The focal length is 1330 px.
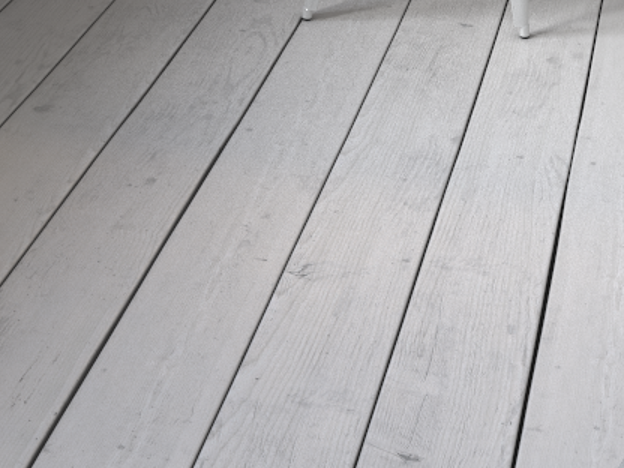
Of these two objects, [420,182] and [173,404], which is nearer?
[173,404]

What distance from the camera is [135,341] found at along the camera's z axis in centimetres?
167

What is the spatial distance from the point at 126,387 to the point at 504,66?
962 mm

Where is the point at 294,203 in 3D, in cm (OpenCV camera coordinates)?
(-2, -4, 191)

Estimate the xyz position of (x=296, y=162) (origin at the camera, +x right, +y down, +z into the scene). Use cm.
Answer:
(-2, -11, 200)

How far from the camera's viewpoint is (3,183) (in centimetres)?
196

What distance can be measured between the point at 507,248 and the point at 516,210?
94 mm

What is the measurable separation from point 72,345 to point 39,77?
69 centimetres

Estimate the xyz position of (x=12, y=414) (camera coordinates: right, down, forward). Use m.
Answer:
(-0.34, 0.21, 1.57)

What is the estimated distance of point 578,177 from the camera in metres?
1.96

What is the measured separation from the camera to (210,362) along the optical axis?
1.64m

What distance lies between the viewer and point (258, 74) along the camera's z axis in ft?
7.30

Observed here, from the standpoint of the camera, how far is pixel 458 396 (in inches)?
62.0

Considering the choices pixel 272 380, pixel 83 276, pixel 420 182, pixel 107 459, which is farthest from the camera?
pixel 420 182

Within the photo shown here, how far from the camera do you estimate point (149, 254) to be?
182cm

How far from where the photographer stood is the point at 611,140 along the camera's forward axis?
205 cm

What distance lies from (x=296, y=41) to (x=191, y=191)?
0.49m

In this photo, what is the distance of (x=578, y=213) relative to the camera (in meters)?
1.88

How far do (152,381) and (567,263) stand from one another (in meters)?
0.58

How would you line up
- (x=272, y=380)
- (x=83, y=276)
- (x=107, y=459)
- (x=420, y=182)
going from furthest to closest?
(x=420, y=182) → (x=83, y=276) → (x=272, y=380) → (x=107, y=459)

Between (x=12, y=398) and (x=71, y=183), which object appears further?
(x=71, y=183)

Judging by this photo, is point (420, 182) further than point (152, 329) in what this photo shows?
Yes

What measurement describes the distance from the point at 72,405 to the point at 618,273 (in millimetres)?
729
